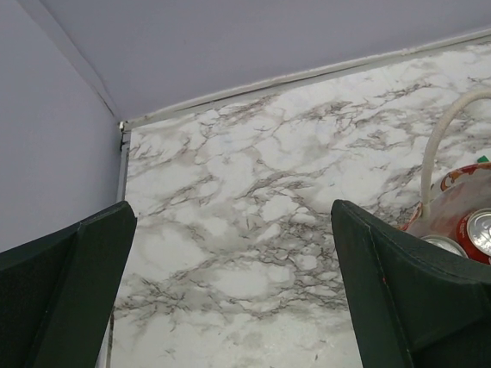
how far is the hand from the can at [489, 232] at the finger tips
31.4 cm away.
